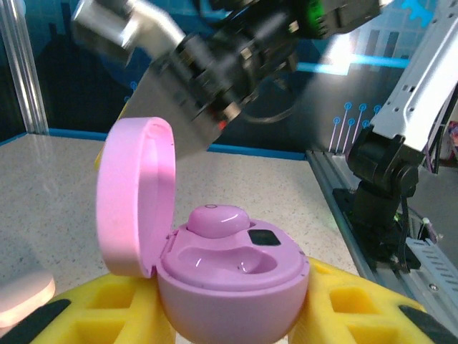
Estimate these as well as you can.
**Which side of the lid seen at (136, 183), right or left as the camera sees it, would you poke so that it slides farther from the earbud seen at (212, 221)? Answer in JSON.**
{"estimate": "right"}

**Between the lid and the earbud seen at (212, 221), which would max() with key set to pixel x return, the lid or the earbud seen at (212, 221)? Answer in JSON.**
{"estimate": "the earbud"}

